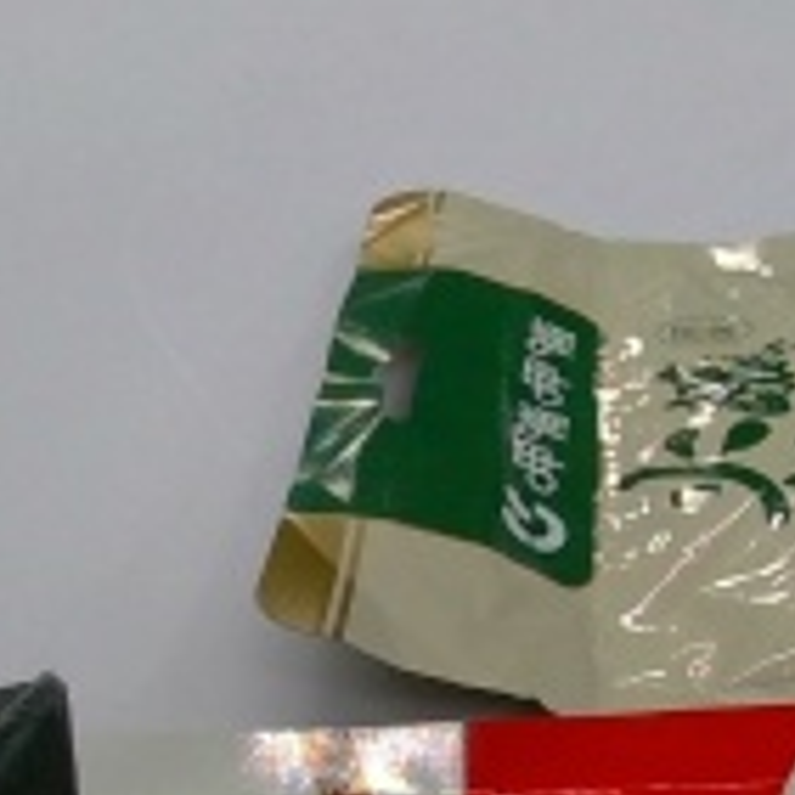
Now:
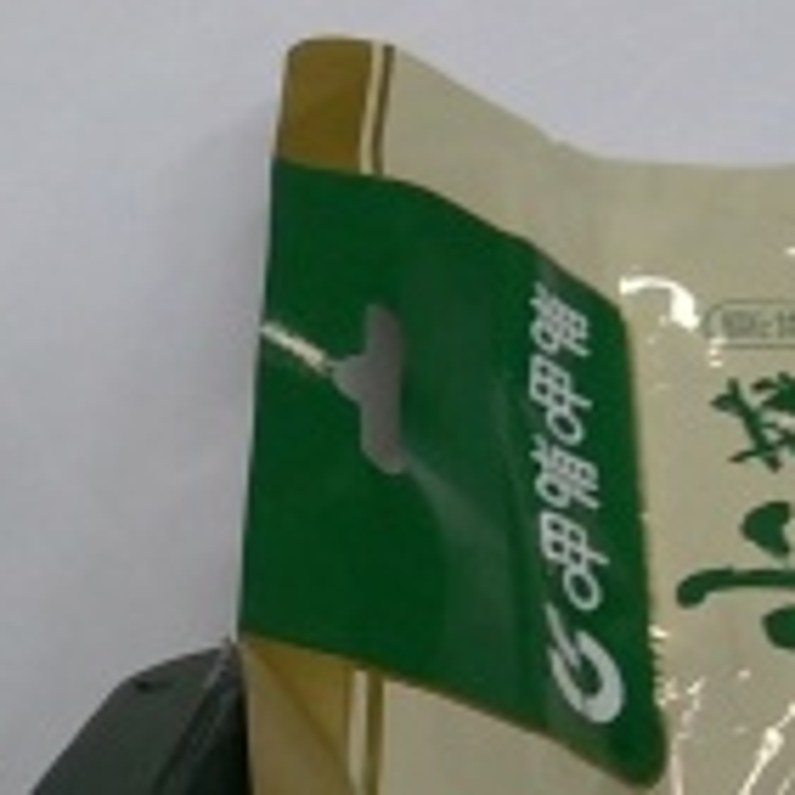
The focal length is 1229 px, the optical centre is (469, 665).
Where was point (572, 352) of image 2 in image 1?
[557, 354]
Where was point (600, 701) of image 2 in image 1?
[546, 539]
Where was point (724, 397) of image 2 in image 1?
[664, 373]
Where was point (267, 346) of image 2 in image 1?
[351, 330]
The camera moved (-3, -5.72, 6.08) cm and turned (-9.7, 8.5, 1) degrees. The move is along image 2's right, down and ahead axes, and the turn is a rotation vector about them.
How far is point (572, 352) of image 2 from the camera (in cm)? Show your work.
Match in image 1: (557, 354)
Lens distortion: small
With the camera's turn undone = (557, 354) rotated by (9.7, -8.5, -1) degrees = (366, 120)
Parallax in y = 120 - 352 = -232 px
Pixels from centre = 120 - 665 = -545 px
Depth = (focal length * move down - pixels from centre * move ahead) / parallax = (1229 * (-5.72) - (-545) * 6.08) / (-232) = (-7029.88 - (-3313.6)) / (-232) = -3716.28 / (-232) = 16.0 cm
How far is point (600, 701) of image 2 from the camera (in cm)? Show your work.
Match in image 1: (546, 539)
Lens distortion: small
With the camera's turn undone = (546, 539) rotated by (9.7, -8.5, -1) degrees = (358, 322)
Parallax in y = 322 - 701 = -379 px
Pixels from centre = 322 - 665 = -343 px
Depth = (focal length * move down - pixels from centre * move ahead) / parallax = (1229 * (-5.72) - (-343) * 6.08) / (-379) = (-7029.88 - (-2085.44)) / (-379) = -4944.44 / (-379) = 13.0 cm
